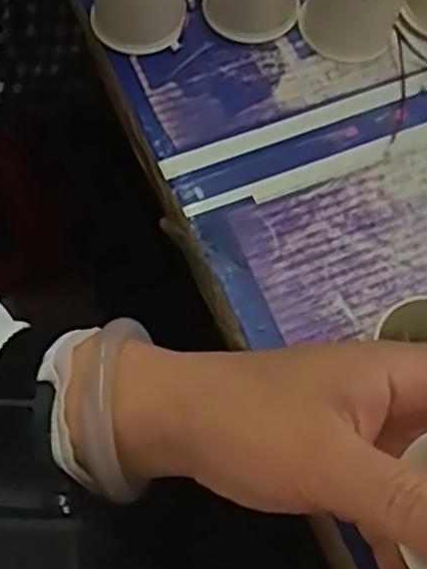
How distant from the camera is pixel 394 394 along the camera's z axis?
244 mm

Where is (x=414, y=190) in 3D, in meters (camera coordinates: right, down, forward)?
(0.106, -0.049, 0.410)

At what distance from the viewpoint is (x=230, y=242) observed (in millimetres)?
392

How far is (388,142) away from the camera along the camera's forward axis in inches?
16.63

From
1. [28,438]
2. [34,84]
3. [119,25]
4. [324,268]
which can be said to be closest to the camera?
[28,438]

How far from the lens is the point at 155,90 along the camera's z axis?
0.430m

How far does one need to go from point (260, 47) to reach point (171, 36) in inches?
2.08

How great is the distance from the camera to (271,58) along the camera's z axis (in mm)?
447

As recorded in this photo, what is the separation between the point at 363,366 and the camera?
244mm

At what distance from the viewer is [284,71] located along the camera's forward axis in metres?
0.443

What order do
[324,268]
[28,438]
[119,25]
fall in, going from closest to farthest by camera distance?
[28,438] < [324,268] < [119,25]

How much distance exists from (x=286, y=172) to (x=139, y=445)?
19.4cm

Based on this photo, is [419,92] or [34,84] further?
[34,84]

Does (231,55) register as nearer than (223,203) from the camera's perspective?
No

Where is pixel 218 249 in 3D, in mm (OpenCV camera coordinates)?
(2, -18, 390)

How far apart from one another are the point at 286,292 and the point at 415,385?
14.3 centimetres

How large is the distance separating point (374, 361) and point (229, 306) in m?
0.140

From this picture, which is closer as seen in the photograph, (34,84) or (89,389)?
(89,389)

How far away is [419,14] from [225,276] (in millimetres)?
195

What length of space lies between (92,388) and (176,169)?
16.8 cm

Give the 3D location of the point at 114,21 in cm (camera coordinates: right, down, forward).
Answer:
(-5.7, -15.1, 43.6)

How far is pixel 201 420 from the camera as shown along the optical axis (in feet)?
0.822

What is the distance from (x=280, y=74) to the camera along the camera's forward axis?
44.1cm
